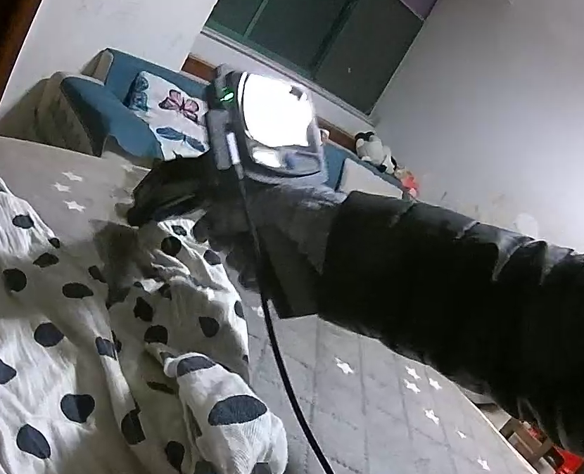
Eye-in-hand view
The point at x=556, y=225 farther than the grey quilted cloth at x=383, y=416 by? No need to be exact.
2.5 metres
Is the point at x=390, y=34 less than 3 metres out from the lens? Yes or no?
no
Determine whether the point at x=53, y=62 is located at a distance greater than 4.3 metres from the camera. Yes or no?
no
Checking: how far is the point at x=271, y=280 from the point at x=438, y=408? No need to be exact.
0.3 metres
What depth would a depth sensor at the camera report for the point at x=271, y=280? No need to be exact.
0.4 metres
